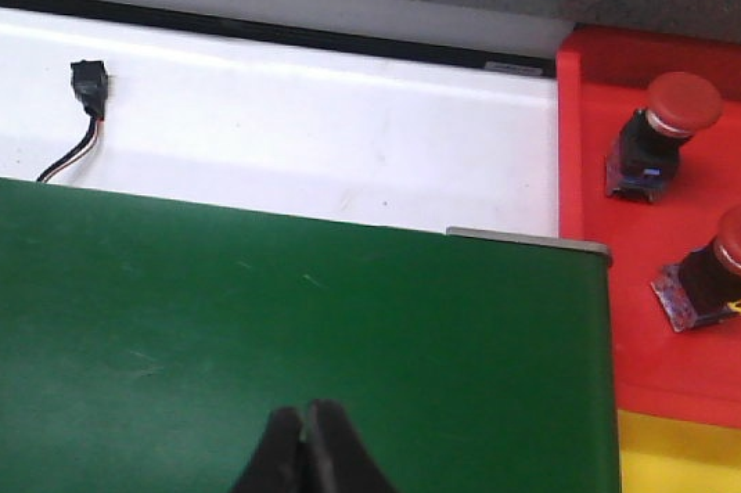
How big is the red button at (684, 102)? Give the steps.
Real size ≈ 3.6 cm
Edge pixels: (648, 102), (720, 102)
Apparent size = 720 - 648 = 72 px
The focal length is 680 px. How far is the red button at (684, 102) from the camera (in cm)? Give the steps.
Depth = focal length · real size / apparent size = 680 · 3.6 / 72 = 34.0 cm
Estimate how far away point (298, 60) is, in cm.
46.7
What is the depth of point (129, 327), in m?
0.305
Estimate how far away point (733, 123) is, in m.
0.445
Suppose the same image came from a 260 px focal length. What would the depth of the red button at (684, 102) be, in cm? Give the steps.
Depth = focal length · real size / apparent size = 260 · 3.6 / 72 = 13.0 cm
